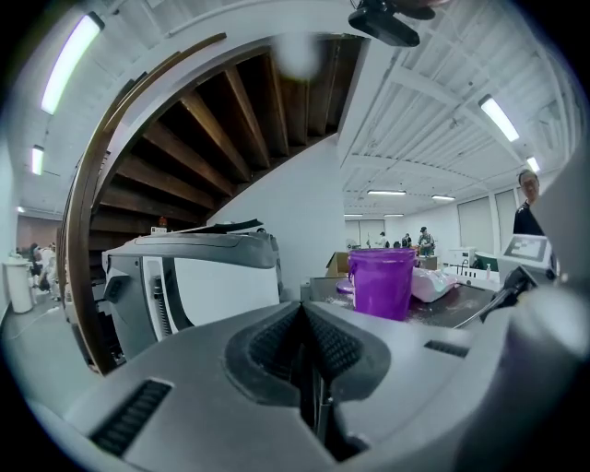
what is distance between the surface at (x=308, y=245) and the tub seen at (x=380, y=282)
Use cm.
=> 140.7
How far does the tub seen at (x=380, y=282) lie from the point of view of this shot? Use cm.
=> 25.2
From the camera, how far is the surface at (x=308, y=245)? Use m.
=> 1.659
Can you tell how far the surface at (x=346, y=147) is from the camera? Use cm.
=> 174.1
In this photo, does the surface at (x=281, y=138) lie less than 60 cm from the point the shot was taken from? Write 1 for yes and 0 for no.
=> 0
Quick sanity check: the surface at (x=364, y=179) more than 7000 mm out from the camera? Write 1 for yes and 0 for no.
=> 0
